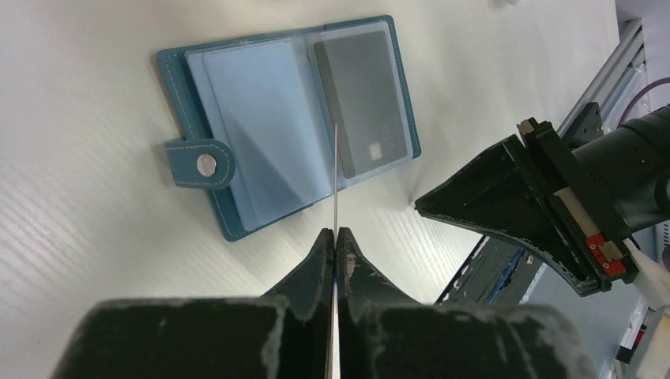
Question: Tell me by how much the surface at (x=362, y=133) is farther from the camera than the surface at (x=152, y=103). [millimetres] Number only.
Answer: 60

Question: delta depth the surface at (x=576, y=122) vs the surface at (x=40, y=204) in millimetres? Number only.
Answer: 279

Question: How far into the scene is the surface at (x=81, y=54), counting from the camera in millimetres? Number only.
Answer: 146

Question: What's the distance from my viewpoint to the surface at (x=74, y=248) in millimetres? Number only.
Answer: 152

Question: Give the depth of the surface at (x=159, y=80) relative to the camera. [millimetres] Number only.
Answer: 164

